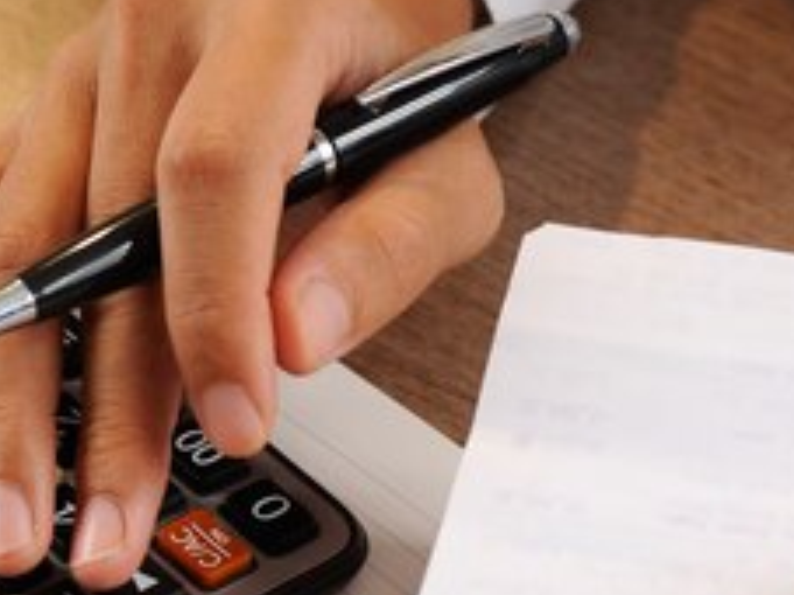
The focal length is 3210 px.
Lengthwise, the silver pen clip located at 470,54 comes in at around 42 mm.
